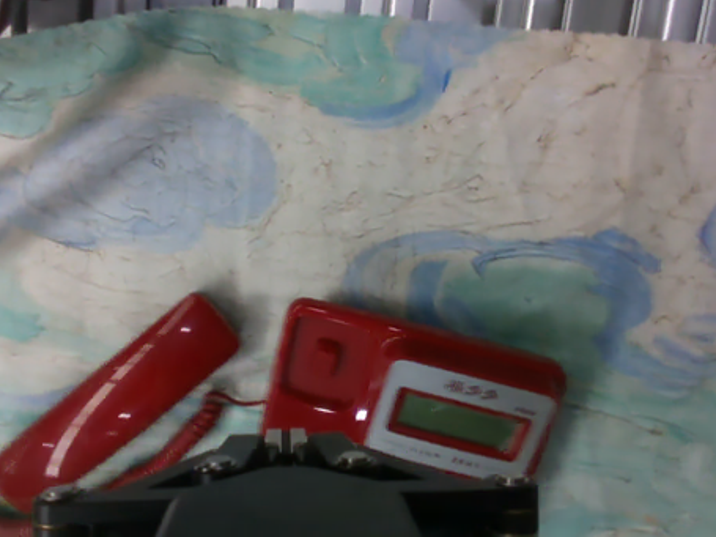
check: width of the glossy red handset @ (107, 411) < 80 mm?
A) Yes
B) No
A
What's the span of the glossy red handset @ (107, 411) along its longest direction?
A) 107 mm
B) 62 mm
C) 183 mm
C
